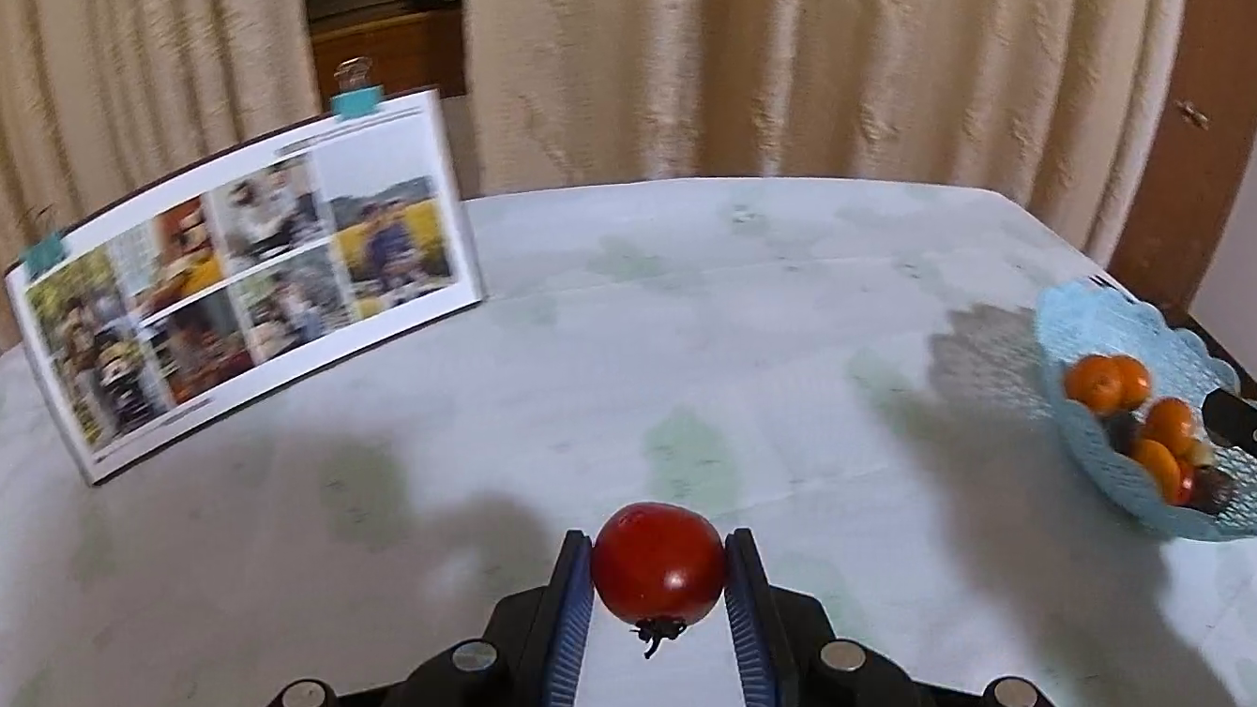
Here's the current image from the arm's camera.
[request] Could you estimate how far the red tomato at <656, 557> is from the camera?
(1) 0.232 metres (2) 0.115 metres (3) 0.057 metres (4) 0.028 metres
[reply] 2
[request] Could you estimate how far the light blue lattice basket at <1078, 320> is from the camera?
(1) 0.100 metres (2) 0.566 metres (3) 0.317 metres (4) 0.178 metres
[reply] 3
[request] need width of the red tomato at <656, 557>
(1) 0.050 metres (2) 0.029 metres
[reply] 2
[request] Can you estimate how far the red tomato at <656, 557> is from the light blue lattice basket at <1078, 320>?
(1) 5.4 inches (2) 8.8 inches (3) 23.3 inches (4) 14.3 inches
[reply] 4
